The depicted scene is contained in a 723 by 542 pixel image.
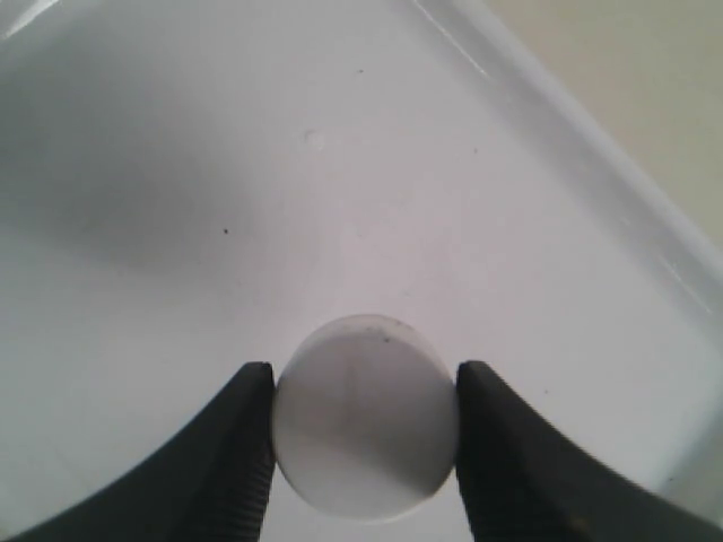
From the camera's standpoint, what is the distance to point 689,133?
0.602 feet

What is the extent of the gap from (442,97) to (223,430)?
0.407ft

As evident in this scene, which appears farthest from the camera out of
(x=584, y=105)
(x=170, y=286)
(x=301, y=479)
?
(x=584, y=105)

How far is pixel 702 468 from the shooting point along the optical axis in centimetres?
16.8

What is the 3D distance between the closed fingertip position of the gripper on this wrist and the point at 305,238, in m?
0.058

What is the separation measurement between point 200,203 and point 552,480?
120mm

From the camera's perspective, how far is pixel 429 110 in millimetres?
171

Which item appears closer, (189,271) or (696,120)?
(189,271)

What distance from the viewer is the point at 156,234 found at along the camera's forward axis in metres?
0.157

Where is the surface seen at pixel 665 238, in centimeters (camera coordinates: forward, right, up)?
(17.6, 9.6, 0.3)

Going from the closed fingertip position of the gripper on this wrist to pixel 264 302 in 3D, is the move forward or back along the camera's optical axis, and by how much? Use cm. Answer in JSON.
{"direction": "forward", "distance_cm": 3.9}

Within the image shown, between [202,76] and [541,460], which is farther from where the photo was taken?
[202,76]

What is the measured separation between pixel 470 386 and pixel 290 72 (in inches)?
4.31

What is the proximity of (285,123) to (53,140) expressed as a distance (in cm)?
6.4

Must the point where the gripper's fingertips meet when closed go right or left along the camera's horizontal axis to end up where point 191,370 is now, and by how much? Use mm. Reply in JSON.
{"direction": "left", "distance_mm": 48}

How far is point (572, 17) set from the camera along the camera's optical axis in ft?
0.602

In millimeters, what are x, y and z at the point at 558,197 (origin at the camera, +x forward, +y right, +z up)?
(173, 61, 16)

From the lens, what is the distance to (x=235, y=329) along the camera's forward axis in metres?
0.157

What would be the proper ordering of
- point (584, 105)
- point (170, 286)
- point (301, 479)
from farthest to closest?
point (584, 105) → point (170, 286) → point (301, 479)

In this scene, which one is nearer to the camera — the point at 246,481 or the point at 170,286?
the point at 246,481

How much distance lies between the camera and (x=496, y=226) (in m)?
0.170

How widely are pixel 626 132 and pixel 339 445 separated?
0.148 meters

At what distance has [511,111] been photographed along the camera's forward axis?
0.573 ft

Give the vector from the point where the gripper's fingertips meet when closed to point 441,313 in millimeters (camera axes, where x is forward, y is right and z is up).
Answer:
(44, 22, 14)

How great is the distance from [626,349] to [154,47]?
0.547ft

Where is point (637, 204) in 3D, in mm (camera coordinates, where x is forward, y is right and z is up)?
(176, 87, 13)

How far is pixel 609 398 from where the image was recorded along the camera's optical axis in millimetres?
168
